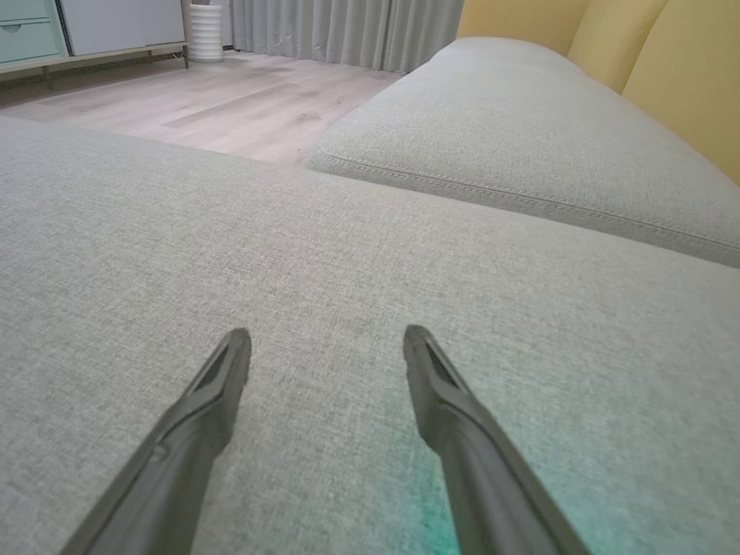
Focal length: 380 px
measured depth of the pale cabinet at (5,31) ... 1478 millimeters.
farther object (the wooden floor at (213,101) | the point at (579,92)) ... The wooden floor at (213,101).
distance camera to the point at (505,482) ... 63 millimeters.
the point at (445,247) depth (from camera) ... 197 millimeters.
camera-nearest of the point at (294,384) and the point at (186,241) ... The point at (294,384).
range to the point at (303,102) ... 2140 millimeters.
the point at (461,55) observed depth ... 1229 millimeters.
